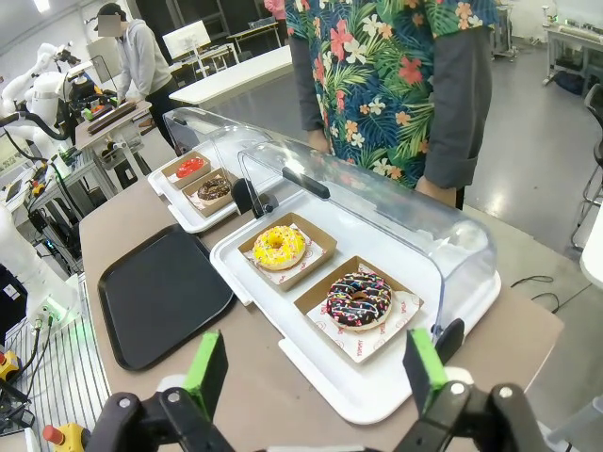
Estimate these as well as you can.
point x=532, y=60 depth (m): 3.34
camera-to-point x=496, y=425 distance (m): 0.08
extra depth of point x=534, y=152 over point x=377, y=350 (m): 1.55
lens-to-point x=237, y=21 distance (m): 4.51
